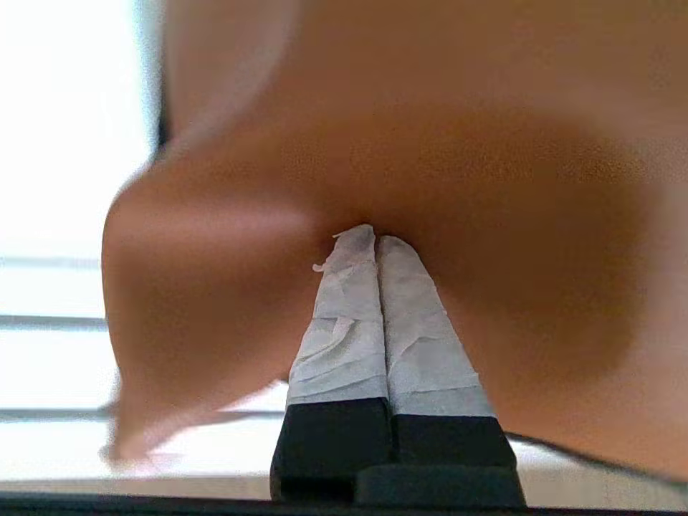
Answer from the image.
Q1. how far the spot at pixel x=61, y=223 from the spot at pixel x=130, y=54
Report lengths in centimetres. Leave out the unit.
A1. 8.2

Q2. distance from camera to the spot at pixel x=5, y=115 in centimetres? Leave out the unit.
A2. 19.7

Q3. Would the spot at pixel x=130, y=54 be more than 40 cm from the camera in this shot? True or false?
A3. False

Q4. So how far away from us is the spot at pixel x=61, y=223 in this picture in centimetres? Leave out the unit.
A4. 20.7

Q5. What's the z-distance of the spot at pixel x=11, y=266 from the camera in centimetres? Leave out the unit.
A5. 20.5

